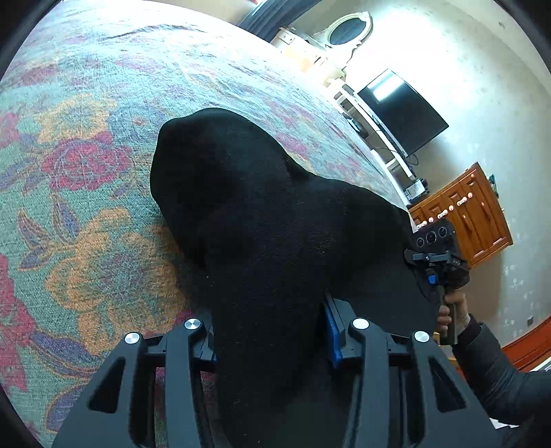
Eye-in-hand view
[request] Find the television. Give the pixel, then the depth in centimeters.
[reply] x=403, y=110, 141.9 cm
